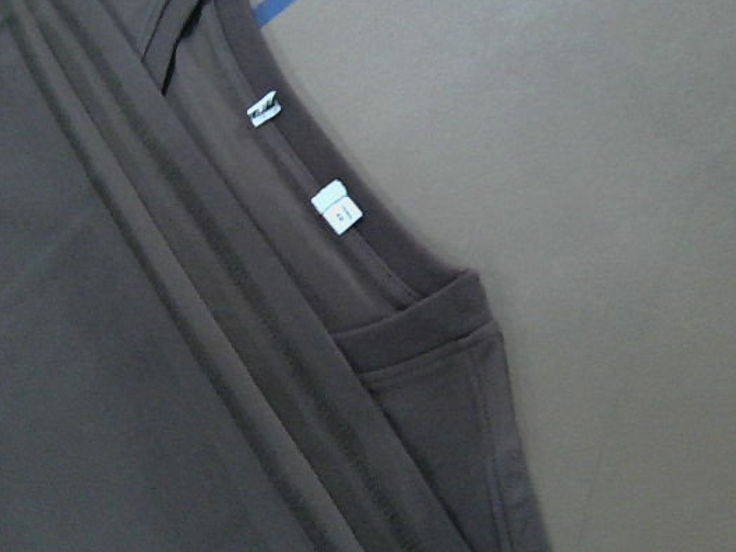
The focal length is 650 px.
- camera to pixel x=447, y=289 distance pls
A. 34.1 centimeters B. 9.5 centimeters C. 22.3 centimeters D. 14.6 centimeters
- C. 22.3 centimeters
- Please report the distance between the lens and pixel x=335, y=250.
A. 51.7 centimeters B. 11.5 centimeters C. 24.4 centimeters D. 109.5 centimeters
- C. 24.4 centimeters
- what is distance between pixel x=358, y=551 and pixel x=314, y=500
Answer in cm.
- 2.3 centimeters
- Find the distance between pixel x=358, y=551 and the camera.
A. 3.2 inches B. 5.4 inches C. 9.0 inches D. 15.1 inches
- C. 9.0 inches
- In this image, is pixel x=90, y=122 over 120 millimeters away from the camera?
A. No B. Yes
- B. Yes
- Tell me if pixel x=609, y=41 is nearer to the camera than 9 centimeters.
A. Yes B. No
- B. No
